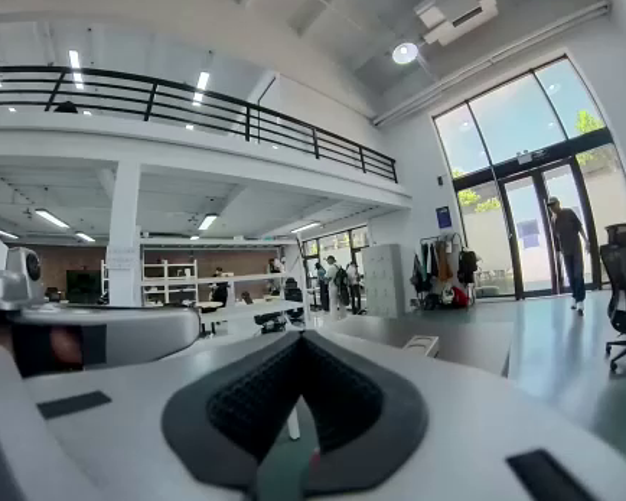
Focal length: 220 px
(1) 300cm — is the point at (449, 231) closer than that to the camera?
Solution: No
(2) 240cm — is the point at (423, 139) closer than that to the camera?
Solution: No
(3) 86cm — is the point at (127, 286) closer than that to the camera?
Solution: No
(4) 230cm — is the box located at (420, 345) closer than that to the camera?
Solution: Yes
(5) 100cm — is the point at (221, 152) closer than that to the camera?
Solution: No
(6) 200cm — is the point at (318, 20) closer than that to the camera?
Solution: No
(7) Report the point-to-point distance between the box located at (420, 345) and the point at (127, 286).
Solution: ~228cm
